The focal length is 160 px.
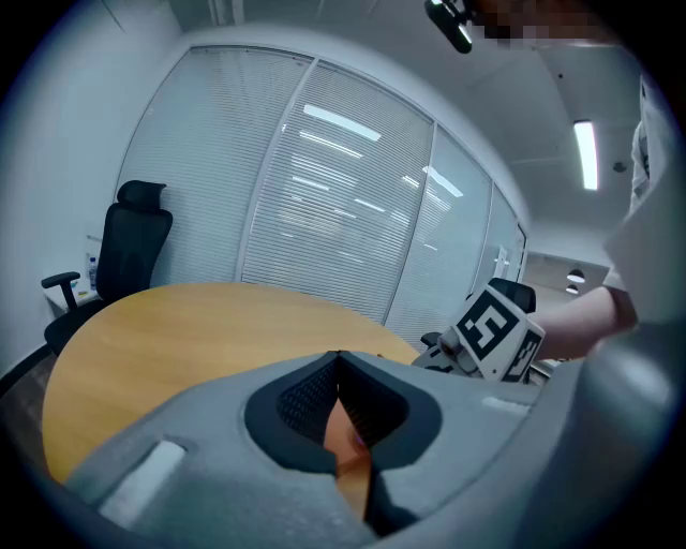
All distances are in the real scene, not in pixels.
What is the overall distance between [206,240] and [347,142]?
1.119 meters

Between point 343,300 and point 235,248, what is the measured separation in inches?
31.26

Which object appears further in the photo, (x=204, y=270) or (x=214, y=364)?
(x=204, y=270)

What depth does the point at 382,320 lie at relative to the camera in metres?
1.294

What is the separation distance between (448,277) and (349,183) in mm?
1293

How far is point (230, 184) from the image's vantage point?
0.790 meters

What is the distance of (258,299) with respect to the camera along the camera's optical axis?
0.659m

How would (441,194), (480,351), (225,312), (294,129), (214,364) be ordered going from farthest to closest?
(441,194) > (294,129) > (225,312) > (214,364) > (480,351)

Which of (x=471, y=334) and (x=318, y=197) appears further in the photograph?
(x=318, y=197)

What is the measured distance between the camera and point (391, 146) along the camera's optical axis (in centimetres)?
102.5

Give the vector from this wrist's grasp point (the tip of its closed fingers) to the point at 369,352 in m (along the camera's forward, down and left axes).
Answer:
(0.386, 0.212, -0.084)

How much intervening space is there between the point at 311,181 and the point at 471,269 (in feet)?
6.188

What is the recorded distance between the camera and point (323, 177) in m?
0.939

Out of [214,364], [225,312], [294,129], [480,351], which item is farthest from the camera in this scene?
[294,129]

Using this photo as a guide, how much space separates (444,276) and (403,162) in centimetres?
109.8

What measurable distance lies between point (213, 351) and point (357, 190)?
1.109 metres

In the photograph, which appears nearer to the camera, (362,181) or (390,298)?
(362,181)

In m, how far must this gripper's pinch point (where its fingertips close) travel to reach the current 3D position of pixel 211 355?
0.366

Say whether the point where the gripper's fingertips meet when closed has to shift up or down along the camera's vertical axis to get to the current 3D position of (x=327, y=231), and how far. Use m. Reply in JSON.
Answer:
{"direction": "up", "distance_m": 0.315}

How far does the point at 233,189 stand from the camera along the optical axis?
0.800 meters

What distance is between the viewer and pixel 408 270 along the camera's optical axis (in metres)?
1.274

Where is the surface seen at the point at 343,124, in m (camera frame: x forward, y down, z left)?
(0.893, -1.019, -0.016)

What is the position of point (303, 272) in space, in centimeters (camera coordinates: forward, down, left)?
(102.3, 0.7, 24.0)

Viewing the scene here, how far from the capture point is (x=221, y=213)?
0.809m

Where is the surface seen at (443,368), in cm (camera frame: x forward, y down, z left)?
(16.2, 11.8, -12.5)

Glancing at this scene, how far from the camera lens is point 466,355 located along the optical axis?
137mm

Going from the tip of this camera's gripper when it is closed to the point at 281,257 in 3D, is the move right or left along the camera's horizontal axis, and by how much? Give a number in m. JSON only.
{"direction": "left", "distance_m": 0.378}
